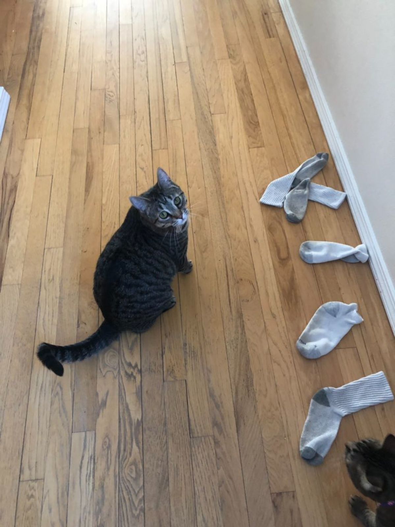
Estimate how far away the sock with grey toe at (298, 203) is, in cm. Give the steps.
Edge pixels: (304, 179), (295, 223)
Physical span ≈ 21.0 cm
Span in pixels = sqrt((304 - 295)^2 + (223 - 179)^2) = 45 px
Focal length ≈ 390 px
Distance from the camera = focal length * physical span / span in pixels = 390 * 21.0 / 45 = 182.0 cm
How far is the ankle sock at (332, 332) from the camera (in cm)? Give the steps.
Edge pixels: (301, 355), (356, 303)
Physical span ≈ 30.1 cm
Span in pixels = sqrt((356 - 301)^2 + (355 - 303)^2) = 76 px
Distance from the camera = focal length * physical span / span in pixels = 390 * 30.1 / 76 = 154.5 cm
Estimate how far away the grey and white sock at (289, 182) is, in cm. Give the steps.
Edge pixels: (266, 205), (321, 152)
Physical span ≈ 37.0 cm
Span in pixels = sqrt((321 - 266)^2 + (205 - 152)^2) = 76 px
Distance from the camera = focal length * physical span / span in pixels = 390 * 37.0 / 76 = 189.9 cm
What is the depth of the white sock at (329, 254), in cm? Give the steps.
Edge pixels: (299, 252), (368, 252)
Physical span ≈ 30.0 cm
Span in pixels = 368 - 299 = 69 px
Distance from the camera = focal length * physical span / span in pixels = 390 * 30.0 / 69 = 169.6 cm
